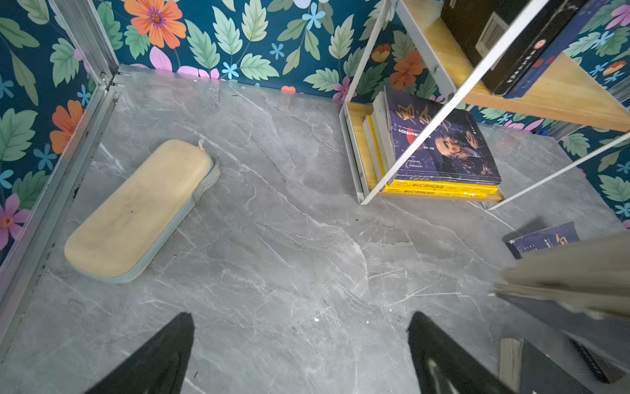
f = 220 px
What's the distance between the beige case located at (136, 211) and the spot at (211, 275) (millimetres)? about 107 millimetres
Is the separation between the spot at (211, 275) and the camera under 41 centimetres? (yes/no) yes
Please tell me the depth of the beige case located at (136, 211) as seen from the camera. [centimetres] about 24.3 centimetres
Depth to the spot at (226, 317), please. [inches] about 10.1 inches
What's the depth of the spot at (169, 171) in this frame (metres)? about 0.276 metres
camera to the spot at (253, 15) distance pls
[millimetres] about 382 millimetres
